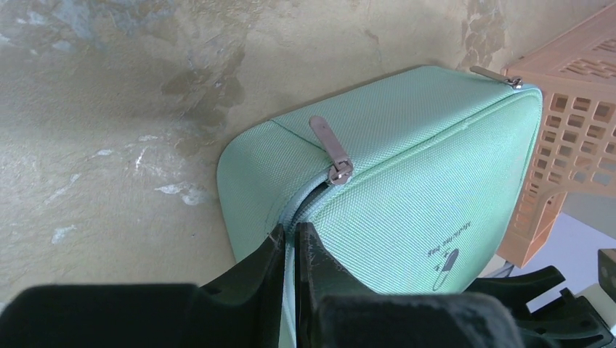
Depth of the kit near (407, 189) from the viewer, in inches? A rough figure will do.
approximately 7 in
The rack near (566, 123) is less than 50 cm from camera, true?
yes
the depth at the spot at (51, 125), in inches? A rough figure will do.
approximately 6 in
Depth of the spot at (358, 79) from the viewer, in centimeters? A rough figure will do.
approximately 25 cm
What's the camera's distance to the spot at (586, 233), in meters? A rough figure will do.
approximately 0.70 m
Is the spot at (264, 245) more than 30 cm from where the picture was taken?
no
